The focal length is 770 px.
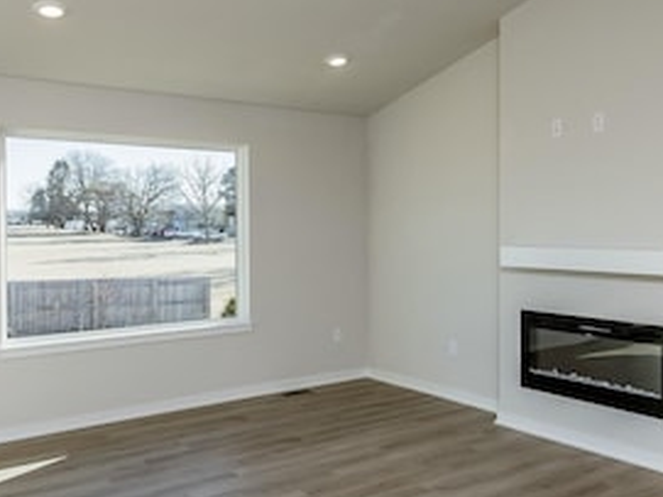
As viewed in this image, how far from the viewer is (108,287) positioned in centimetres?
580

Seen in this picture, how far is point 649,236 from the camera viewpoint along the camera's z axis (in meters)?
4.17

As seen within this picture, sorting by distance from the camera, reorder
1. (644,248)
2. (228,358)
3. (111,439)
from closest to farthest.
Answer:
(644,248)
(111,439)
(228,358)

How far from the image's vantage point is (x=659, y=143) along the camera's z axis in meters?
4.09

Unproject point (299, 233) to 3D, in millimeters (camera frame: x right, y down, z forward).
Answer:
(-243, -134, 6460)

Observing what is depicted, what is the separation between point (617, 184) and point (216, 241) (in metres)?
3.25

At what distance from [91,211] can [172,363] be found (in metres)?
1.25

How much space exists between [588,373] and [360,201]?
9.50ft

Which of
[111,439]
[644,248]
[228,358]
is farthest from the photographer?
[228,358]

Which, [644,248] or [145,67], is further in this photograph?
[145,67]

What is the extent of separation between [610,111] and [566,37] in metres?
0.59

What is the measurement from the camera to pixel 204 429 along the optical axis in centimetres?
530

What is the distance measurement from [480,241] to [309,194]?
5.20ft

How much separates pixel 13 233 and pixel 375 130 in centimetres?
296

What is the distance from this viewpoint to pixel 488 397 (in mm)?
5635

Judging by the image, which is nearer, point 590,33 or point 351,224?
point 590,33

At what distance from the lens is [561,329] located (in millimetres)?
4603

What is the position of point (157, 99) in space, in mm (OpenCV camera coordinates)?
(-1250, -1105, 5742)

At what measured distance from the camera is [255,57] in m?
5.21

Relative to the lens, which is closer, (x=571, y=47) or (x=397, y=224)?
(x=571, y=47)

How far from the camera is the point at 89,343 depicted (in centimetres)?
551

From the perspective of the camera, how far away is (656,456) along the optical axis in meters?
4.19

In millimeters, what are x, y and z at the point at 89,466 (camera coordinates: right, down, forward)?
(-1349, 1222, 4644)
